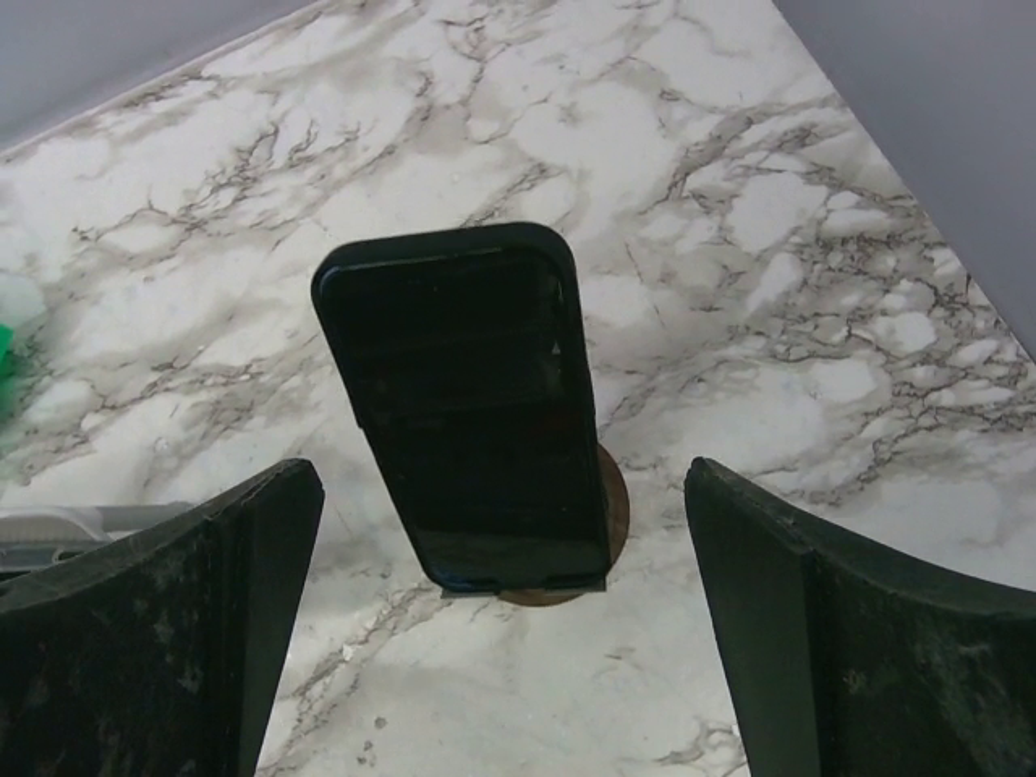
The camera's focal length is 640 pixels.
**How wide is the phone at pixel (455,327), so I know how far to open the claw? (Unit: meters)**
About 0.075 meters, judging by the image.

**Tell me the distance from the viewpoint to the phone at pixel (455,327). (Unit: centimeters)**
That's 18.1 centimeters.

